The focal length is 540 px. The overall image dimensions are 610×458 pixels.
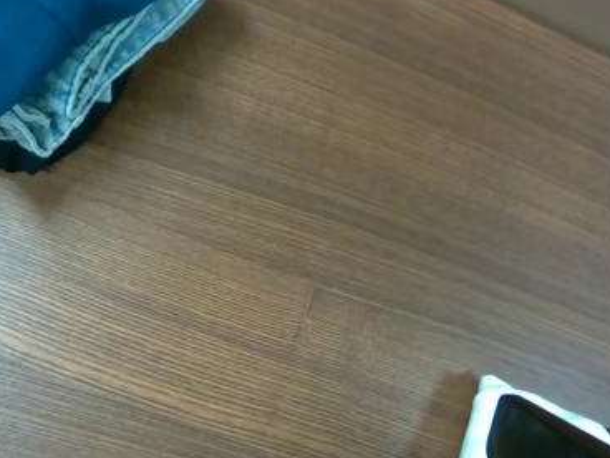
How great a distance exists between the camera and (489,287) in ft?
1.27

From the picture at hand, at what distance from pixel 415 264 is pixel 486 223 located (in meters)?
0.07

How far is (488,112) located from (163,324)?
29.0cm

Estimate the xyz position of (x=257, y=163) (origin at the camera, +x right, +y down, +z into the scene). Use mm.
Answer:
(-32, -43, 352)

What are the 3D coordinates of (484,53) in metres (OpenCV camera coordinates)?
(0.139, -0.138, 0.444)

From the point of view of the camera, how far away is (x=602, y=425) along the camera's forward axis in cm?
39.0

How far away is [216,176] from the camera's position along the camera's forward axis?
1.116 feet

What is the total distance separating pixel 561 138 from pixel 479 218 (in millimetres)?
108

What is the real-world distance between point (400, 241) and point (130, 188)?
18.1 centimetres

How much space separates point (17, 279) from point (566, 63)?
17.64 inches

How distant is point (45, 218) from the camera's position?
0.30 metres

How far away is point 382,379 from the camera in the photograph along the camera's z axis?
0.34m

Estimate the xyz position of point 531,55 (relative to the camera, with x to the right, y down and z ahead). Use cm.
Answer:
(18.0, -14.0, 46.0)

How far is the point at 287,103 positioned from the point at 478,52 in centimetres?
17.1

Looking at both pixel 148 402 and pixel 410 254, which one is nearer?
pixel 148 402

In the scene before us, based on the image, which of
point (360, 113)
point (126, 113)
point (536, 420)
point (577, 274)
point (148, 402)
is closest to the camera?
point (536, 420)

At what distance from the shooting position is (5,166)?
28.5 centimetres

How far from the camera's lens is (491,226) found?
1.319ft

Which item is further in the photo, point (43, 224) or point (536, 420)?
point (43, 224)

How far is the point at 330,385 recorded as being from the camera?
330mm

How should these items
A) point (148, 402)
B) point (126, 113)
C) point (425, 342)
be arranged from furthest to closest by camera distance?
point (425, 342) > point (126, 113) > point (148, 402)

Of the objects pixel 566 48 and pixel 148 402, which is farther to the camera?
pixel 566 48

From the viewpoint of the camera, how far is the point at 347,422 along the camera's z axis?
328mm
